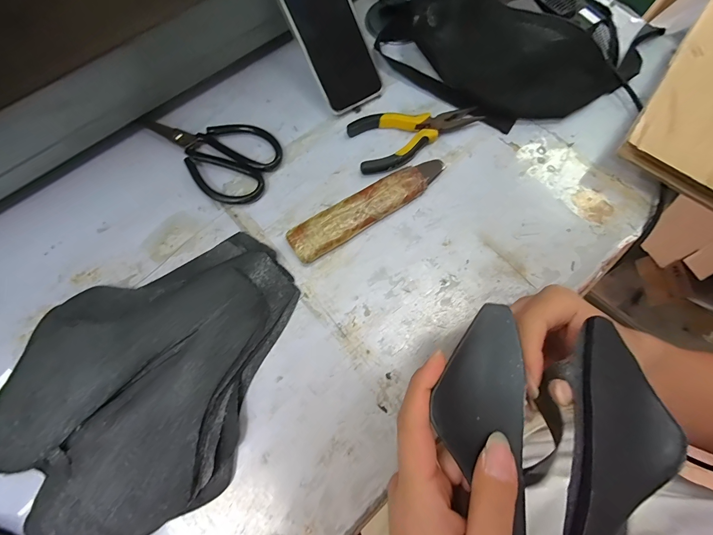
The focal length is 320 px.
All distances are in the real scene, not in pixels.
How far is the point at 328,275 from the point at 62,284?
0.890ft

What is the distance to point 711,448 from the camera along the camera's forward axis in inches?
13.30

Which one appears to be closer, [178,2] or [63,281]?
[63,281]

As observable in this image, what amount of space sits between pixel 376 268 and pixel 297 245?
0.085 metres

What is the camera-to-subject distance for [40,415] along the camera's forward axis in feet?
0.898

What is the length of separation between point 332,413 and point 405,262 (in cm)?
16.4

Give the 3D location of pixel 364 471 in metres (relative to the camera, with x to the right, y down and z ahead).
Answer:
(0.007, 0.176, 0.278)

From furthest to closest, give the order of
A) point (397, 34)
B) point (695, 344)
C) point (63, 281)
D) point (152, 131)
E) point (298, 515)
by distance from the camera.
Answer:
point (695, 344) > point (397, 34) > point (152, 131) > point (63, 281) > point (298, 515)

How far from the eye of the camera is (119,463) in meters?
0.264

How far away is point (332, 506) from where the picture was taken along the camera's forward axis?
27.0 cm

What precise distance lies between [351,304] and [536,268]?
197 mm

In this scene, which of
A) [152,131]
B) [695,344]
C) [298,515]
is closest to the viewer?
[298,515]

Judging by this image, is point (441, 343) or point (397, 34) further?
point (397, 34)

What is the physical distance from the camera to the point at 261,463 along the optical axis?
28.1 cm

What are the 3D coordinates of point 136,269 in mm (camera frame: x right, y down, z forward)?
(-228, 3, 334)

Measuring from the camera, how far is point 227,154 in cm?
36.4

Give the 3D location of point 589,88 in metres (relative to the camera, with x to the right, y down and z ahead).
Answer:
(0.285, -0.218, 0.397)

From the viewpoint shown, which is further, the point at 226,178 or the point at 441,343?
the point at 226,178

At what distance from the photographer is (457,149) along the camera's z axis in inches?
15.02

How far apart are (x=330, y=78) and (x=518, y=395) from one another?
0.369 meters

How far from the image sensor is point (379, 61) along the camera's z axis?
417 millimetres

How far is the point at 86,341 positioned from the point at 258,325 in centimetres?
15.2

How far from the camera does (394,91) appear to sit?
40.6 centimetres
